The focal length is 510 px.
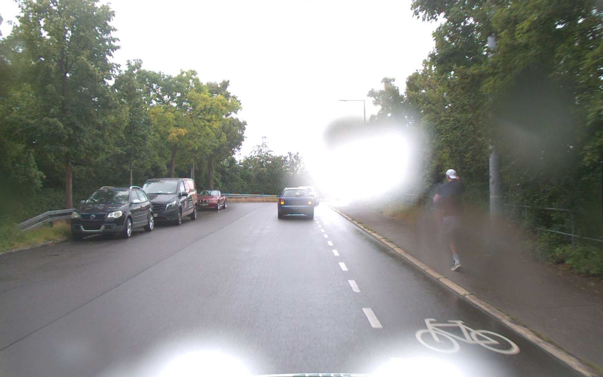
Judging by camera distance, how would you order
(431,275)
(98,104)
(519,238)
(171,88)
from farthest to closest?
(171,88), (98,104), (519,238), (431,275)

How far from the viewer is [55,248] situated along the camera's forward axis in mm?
14119

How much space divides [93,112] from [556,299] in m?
14.5

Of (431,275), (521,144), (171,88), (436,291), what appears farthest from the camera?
(171,88)

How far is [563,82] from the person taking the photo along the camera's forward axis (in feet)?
28.6

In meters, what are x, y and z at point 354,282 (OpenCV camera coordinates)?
(0.79, 1.54, 8.43)

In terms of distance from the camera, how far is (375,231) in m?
16.7

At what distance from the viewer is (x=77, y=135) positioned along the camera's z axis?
54.1 ft

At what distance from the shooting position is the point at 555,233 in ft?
34.3

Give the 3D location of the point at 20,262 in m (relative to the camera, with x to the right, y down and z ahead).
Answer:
(-6.27, 1.60, 11.12)

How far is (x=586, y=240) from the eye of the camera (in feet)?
31.4

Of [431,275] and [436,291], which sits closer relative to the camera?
[436,291]

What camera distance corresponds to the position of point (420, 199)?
22057 mm

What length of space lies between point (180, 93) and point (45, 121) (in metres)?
14.2

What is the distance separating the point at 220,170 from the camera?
54.1m

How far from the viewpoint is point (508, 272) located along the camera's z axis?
29.9 feet

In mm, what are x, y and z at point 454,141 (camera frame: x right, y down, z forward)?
(4128, -1160, 14151)

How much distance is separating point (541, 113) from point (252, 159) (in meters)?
52.9

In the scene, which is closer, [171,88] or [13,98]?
[13,98]

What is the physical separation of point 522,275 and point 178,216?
1465 cm

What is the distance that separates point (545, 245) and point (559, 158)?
1857mm

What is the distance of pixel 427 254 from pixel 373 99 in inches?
439

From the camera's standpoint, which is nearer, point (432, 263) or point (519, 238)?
point (432, 263)
